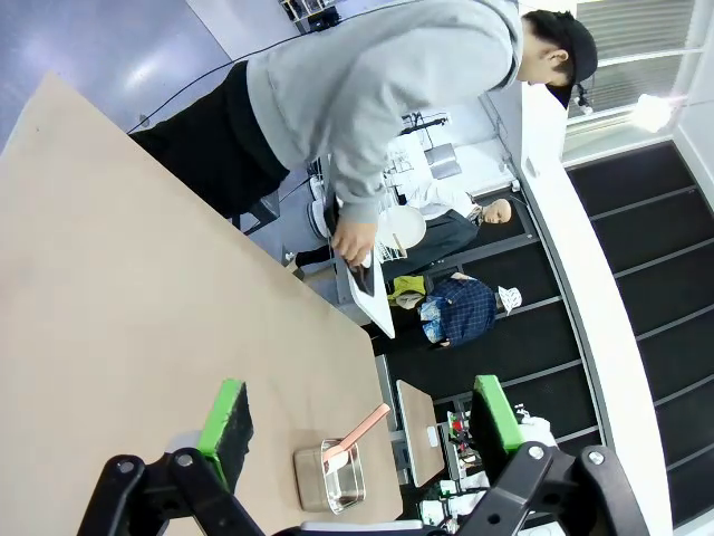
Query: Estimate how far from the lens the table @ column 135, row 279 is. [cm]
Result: about 39.6 cm
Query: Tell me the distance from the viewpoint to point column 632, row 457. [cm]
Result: about 281.9 cm
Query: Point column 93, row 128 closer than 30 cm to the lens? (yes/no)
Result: no
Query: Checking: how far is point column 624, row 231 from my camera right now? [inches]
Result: about 135.5 in
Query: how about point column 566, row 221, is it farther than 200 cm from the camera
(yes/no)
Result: yes
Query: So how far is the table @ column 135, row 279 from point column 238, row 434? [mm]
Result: about 343 mm
